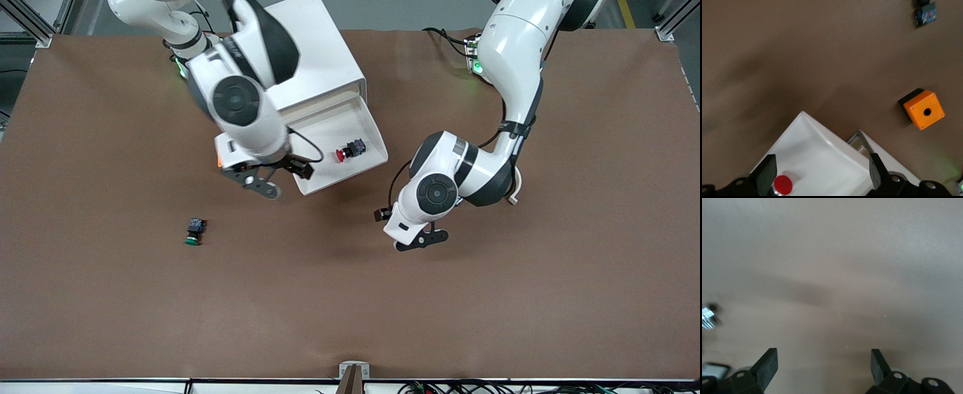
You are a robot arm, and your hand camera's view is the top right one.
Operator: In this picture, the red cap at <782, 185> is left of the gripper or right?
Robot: left
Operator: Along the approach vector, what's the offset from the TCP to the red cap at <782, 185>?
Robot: about 13.3 centimeters
